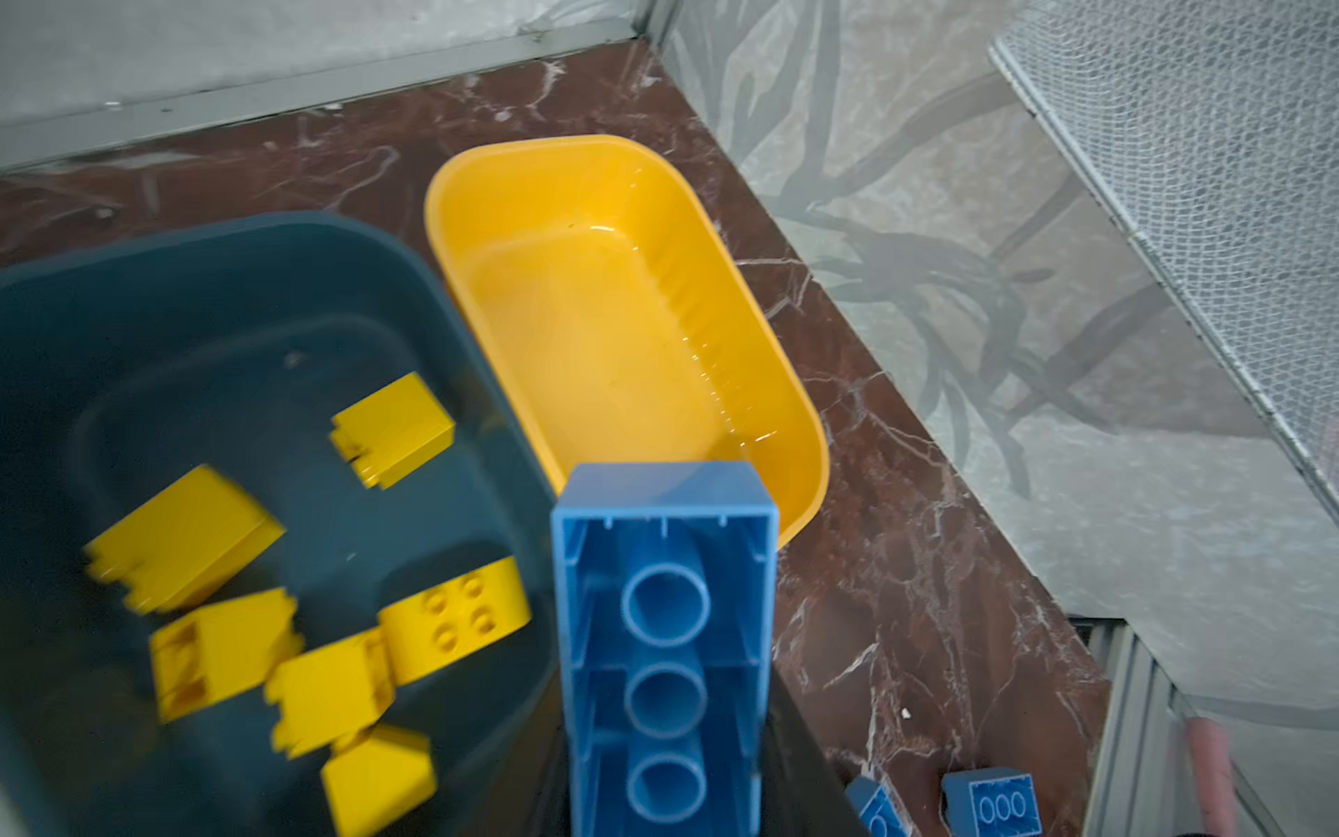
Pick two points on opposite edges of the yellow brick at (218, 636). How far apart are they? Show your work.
Real size ~ 3.3 cm
Edge pixels: (207, 605), (240, 693)
Apparent size = sqrt((240 - 207)**2 + (693 - 605)**2) = 94 px
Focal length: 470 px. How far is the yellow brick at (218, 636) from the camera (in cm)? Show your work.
Distance from the camera = focal length * real size / apparent size = 470 * 3.3 / 94 = 16.5 cm
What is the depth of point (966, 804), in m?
0.303
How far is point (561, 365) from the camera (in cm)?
29.4
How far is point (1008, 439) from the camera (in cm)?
45.1
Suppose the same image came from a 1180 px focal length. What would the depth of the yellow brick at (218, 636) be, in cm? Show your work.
Distance from the camera = focal length * real size / apparent size = 1180 * 3.3 / 94 = 41.4 cm
